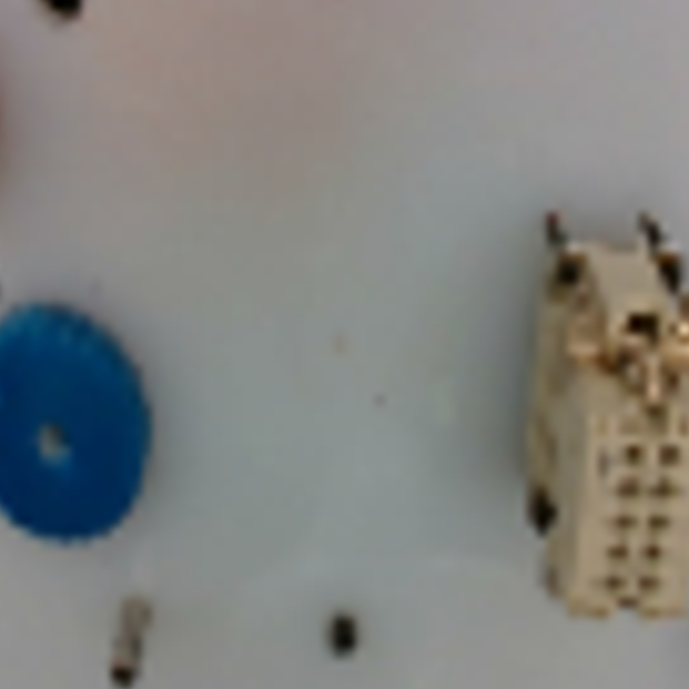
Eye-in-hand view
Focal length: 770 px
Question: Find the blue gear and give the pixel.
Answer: [55, 410]

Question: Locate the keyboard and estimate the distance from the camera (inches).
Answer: not in frame

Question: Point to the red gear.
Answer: no red gear in view

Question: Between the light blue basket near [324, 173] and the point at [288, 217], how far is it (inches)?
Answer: no light blue basket in this image

